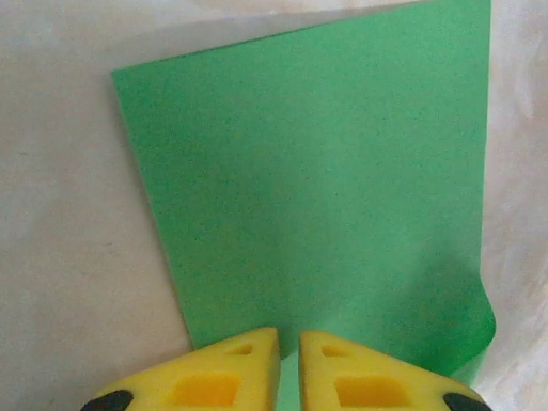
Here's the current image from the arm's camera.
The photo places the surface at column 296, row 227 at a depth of 3.5 inches.
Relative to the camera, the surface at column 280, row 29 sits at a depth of 2.9 inches.
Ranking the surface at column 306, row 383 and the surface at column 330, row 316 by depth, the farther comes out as the surface at column 330, row 316.
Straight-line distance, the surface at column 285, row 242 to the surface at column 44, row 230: 1.8 inches.
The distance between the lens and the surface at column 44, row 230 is 2.4 inches.
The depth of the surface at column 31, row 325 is 2.6 inches.
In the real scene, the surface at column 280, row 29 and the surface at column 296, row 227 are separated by 1.5 inches, point to point.
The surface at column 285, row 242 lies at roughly 3.5 inches from the camera.
